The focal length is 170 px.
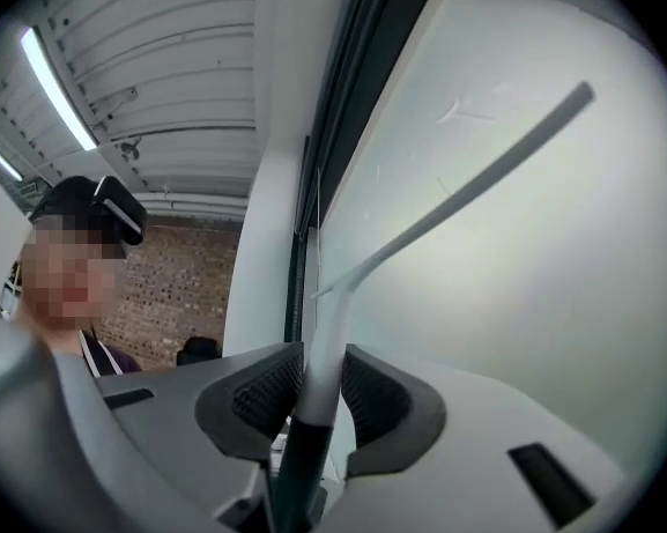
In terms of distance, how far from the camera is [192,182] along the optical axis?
156.0 centimetres

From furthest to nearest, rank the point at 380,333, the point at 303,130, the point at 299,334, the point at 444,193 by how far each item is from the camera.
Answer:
1. the point at 303,130
2. the point at 299,334
3. the point at 380,333
4. the point at 444,193

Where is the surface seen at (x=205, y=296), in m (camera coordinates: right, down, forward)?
(-1.332, 0.321, 1.552)

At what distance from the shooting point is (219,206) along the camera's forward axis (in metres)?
1.527

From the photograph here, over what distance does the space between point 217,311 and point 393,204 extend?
191.0 centimetres

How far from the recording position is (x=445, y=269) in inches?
5.74

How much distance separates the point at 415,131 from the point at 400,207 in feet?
0.333

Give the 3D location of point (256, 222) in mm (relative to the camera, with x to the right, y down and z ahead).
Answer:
(-363, -207, 764)

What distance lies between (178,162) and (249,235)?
1652 mm

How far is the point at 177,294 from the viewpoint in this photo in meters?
1.463

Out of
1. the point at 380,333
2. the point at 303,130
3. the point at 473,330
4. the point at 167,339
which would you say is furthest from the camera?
the point at 167,339

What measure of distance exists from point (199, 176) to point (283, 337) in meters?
2.027

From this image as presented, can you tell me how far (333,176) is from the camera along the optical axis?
46.1cm

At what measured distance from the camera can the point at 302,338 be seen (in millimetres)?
604

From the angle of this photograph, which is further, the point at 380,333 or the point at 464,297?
the point at 380,333

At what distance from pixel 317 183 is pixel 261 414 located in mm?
454

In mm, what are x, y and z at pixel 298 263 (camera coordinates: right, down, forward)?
(-140, -14, 698)

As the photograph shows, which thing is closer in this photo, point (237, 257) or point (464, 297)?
point (464, 297)

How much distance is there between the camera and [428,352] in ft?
0.498

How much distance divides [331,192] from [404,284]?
1.389 feet

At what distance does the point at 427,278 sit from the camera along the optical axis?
0.553 ft

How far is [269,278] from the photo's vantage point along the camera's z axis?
71.4 cm

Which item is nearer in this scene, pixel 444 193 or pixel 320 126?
pixel 444 193
